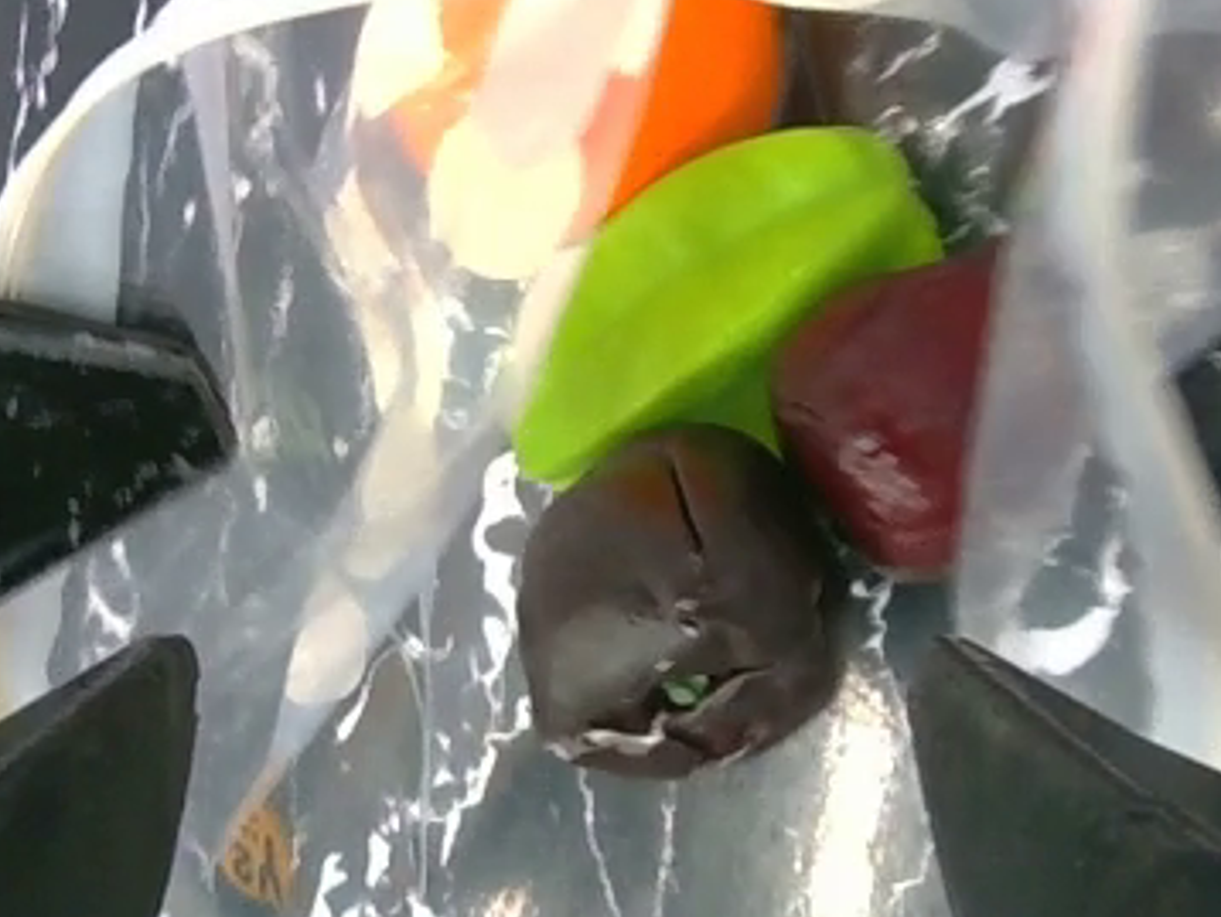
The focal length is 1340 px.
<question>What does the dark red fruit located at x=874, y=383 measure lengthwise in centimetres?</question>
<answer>4.5 centimetres.</answer>
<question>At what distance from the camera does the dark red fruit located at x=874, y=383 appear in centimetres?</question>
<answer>21.3 centimetres.</answer>
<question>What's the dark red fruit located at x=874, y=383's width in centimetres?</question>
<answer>3.2 centimetres.</answer>
